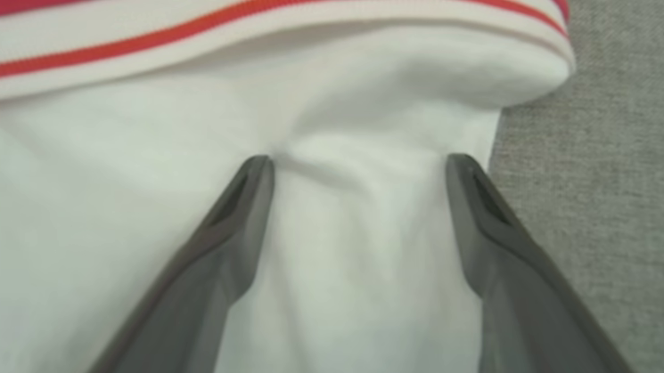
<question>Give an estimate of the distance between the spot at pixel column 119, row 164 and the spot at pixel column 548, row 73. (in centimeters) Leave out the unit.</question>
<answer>9.1</answer>
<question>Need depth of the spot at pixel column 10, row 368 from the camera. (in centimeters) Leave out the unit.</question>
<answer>8.4</answer>
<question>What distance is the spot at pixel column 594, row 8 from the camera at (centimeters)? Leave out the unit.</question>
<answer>10.2</answer>
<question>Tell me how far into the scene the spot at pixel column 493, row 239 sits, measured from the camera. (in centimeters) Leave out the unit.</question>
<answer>7.9</answer>
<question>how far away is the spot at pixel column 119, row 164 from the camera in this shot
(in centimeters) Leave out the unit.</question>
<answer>9.2</answer>
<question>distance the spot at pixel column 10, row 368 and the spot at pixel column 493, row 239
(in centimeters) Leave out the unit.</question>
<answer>9.0</answer>
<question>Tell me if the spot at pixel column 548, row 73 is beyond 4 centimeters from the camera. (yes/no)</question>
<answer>Yes</answer>
